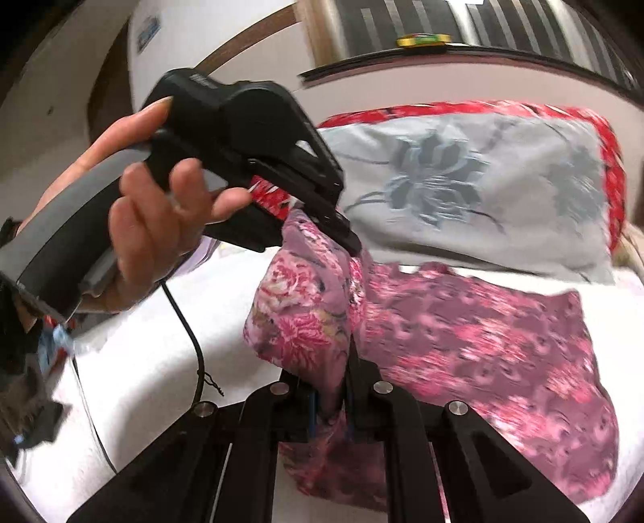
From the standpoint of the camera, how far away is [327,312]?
0.286 ft

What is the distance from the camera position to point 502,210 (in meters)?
0.29

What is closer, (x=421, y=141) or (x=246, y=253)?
(x=421, y=141)

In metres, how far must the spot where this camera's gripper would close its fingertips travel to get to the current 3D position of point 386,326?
0.17

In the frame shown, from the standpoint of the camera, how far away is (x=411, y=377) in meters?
0.22

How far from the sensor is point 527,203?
0.26 m

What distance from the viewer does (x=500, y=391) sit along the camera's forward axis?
0.583 ft

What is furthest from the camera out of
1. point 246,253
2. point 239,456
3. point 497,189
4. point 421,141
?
point 246,253

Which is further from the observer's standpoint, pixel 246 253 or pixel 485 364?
pixel 246 253

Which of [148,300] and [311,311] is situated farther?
[148,300]

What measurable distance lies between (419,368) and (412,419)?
185mm

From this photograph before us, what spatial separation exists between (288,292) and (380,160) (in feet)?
1.17

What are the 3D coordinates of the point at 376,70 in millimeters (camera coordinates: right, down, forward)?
(153, -631, 557)

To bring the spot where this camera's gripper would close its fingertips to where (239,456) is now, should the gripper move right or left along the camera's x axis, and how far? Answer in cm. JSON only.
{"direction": "left", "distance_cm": 2.4}

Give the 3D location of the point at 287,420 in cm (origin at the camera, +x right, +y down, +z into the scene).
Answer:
(-1.3, 4.7, 6.9)

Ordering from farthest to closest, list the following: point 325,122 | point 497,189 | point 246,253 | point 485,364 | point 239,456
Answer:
point 246,253, point 325,122, point 497,189, point 485,364, point 239,456

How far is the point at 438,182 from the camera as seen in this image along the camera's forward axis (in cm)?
33.2

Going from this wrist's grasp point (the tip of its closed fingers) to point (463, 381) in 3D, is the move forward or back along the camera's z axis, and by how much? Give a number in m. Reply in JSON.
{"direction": "forward", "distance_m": 0.071}

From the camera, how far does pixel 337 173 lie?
12.4 cm

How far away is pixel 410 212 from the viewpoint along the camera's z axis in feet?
1.18

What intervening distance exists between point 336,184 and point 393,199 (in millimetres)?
269

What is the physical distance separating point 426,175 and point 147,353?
0.54 meters

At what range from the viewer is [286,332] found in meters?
0.08

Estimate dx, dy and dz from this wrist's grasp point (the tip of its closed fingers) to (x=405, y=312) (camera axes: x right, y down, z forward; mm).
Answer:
(96, 9, 163)

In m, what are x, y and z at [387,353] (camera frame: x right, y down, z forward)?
(0.065, 0.084, 0.250)

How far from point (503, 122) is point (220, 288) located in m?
0.62

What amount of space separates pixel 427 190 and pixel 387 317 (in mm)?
205
